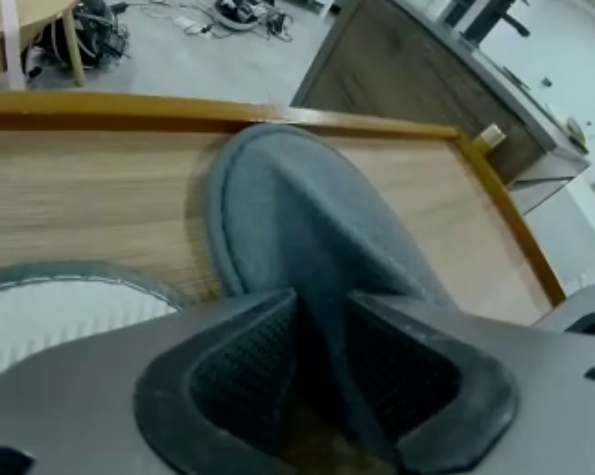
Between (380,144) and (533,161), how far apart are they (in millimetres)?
189

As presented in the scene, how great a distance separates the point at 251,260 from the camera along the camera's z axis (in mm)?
115

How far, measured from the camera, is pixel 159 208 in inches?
4.59

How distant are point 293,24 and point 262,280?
241.1 cm

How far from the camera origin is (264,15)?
1.41 meters

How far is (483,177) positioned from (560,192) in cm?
138.2

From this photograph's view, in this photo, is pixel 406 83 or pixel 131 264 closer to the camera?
pixel 131 264

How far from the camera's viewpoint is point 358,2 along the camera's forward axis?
391 mm

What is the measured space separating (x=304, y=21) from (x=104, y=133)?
8.583 ft

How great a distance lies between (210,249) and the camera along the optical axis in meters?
0.12

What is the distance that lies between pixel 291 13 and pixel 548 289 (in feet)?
8.64

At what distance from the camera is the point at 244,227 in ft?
0.38

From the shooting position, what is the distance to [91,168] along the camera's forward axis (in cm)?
10.6

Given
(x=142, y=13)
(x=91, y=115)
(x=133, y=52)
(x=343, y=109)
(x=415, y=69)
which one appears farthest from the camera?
(x=142, y=13)

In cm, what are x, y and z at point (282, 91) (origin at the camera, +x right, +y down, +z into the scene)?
(-8.7, -76.5, 132.9)

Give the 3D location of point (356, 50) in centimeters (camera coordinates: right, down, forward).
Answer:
(10.8, -34.0, 42.6)

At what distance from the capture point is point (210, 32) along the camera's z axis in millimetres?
1279

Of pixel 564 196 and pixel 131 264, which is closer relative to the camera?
pixel 131 264

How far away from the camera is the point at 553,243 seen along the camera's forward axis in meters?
1.15

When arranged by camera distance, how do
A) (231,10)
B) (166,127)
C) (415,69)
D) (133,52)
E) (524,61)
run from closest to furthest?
(166,127) → (415,69) → (133,52) → (231,10) → (524,61)

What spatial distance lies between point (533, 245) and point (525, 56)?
5.41 metres

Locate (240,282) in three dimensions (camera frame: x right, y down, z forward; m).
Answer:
(-0.023, 0.018, 0.115)

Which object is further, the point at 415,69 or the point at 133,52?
the point at 133,52
